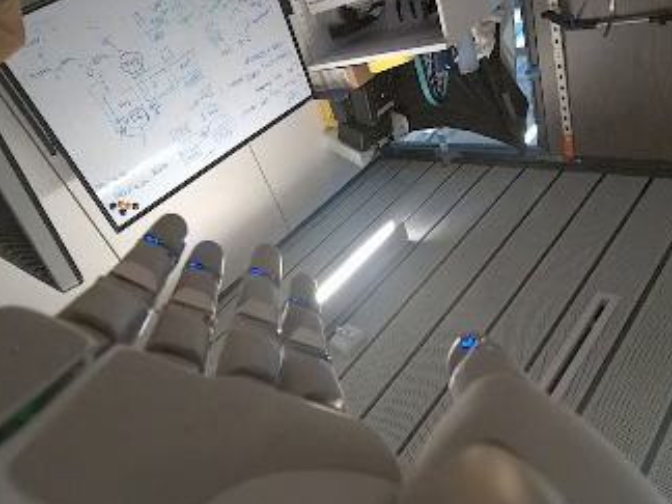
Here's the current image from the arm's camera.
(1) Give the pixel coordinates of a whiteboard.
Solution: (154, 48)
